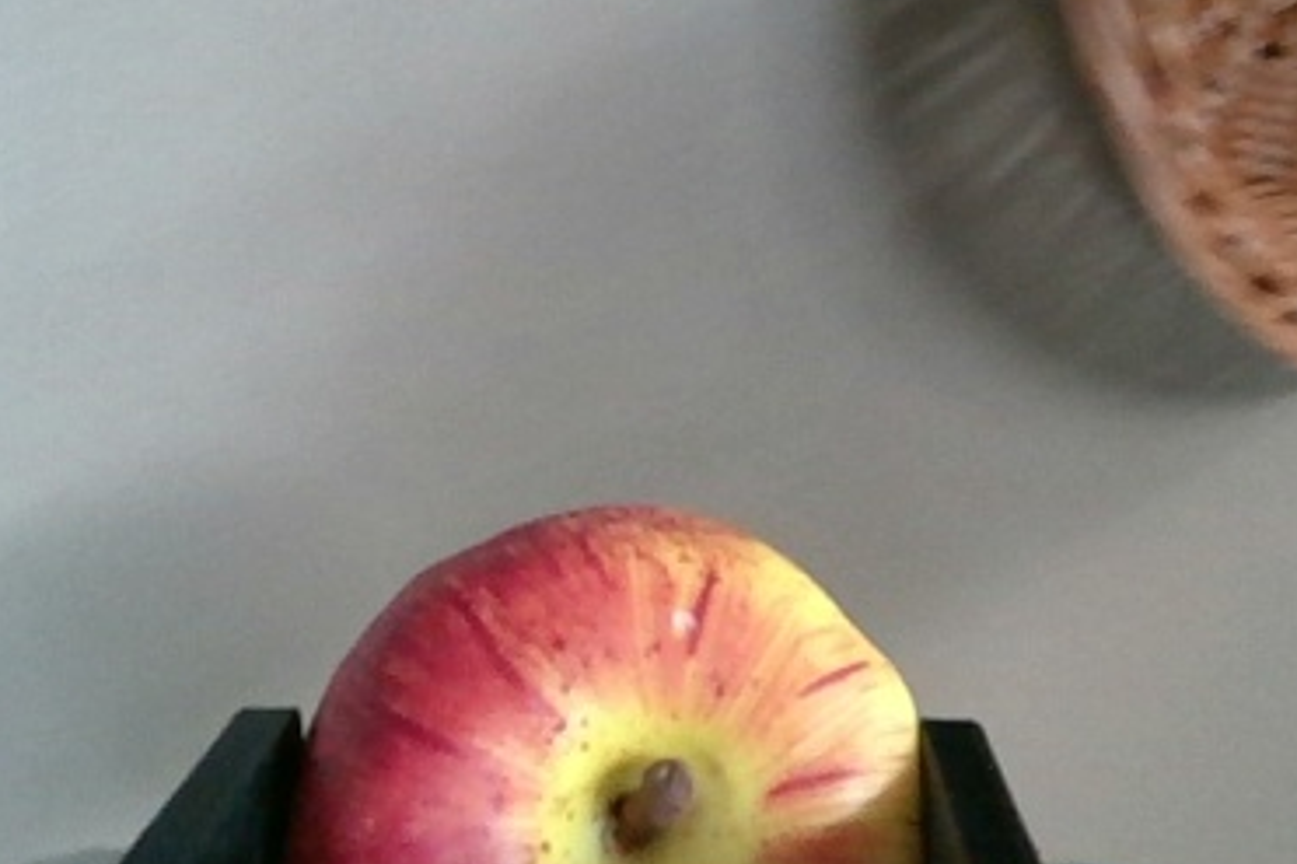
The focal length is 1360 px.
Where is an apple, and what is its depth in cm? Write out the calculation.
Position in the image: (606, 851)
Opposite edges: (295, 820), (917, 820)
Apparent size = 917 - 295 = 622 px
Physical size: about 6.2 cm
Depth = focal length * physical size / apparent size = 1360 * 6.2 / 622 = 13.6 cm
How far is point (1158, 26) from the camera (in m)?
0.27
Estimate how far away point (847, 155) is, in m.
0.33
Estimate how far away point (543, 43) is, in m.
0.29
